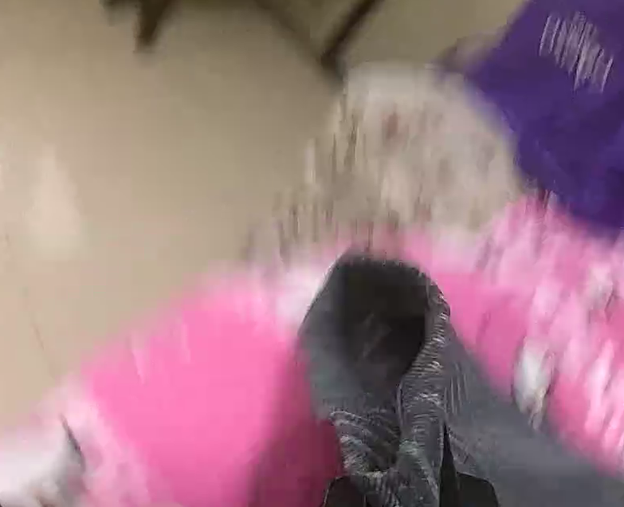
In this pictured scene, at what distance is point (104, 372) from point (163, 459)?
0.043 meters

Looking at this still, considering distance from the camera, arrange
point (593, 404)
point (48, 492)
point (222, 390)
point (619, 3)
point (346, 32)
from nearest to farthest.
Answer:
point (48, 492) → point (222, 390) → point (593, 404) → point (619, 3) → point (346, 32)

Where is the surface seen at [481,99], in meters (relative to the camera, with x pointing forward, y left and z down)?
(0.645, -0.231, -0.226)

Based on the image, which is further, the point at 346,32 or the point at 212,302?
the point at 346,32

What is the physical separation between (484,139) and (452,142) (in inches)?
2.57

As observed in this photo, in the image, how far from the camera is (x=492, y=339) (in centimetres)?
24.3

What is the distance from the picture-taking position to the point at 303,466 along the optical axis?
153mm

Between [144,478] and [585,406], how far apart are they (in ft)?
0.726

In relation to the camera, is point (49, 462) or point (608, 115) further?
point (608, 115)

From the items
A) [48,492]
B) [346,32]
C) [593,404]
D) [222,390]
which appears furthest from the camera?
[346,32]

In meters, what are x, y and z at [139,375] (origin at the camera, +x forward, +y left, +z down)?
(0.169, 0.065, 0.042)

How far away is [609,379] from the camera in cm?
24.9

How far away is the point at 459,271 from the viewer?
28.5cm

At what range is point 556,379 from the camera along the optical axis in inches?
9.14

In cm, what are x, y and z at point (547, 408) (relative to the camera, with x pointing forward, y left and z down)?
(21.5, -11.7, 7.6)

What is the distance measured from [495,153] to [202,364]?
0.468m

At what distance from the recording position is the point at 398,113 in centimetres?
53.3

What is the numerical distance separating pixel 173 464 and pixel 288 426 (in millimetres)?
43

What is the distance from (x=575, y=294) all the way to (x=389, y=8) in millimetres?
1607

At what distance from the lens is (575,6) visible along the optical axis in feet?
1.620

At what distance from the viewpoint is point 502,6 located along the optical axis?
1303mm

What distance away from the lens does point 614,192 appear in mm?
496
